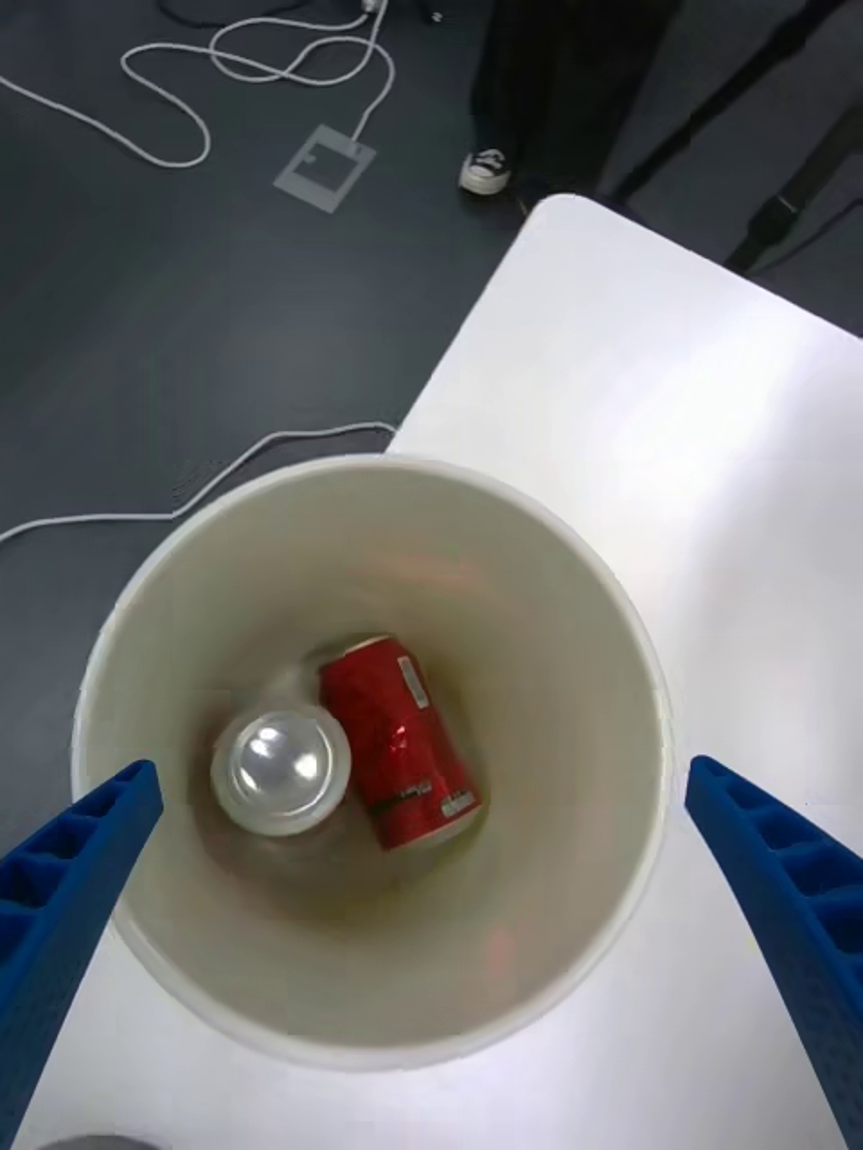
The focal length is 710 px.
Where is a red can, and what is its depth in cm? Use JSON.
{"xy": [400, 741], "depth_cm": 37.4}
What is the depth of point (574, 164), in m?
1.698
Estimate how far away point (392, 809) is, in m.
0.369
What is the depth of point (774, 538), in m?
0.584
